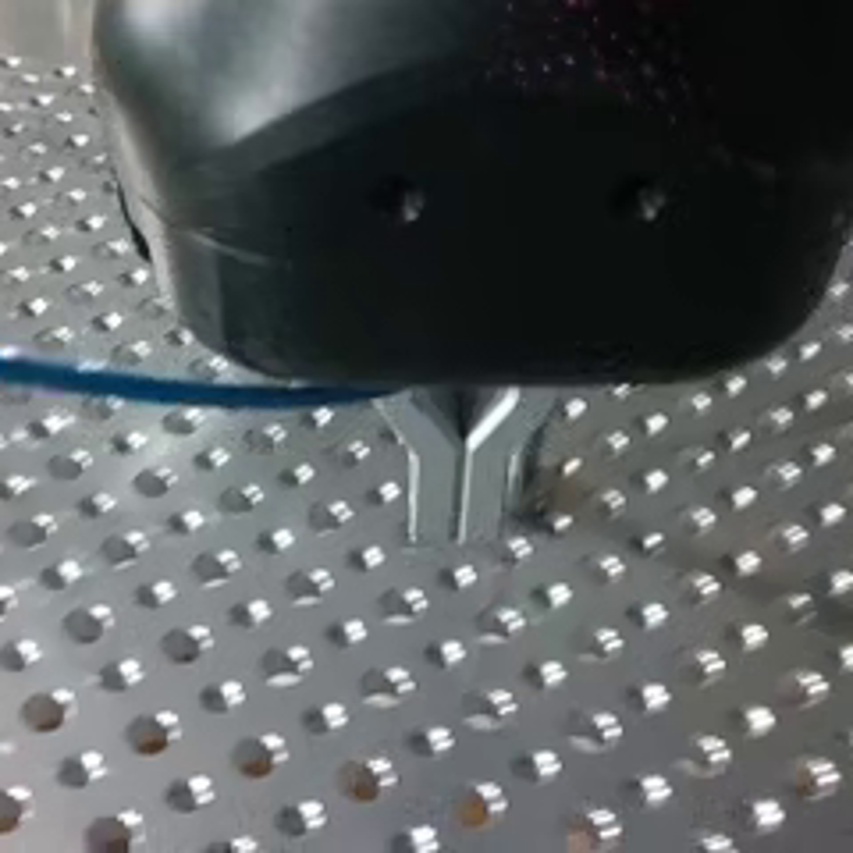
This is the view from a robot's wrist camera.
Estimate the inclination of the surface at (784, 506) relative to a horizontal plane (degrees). 0
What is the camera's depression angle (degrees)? 44
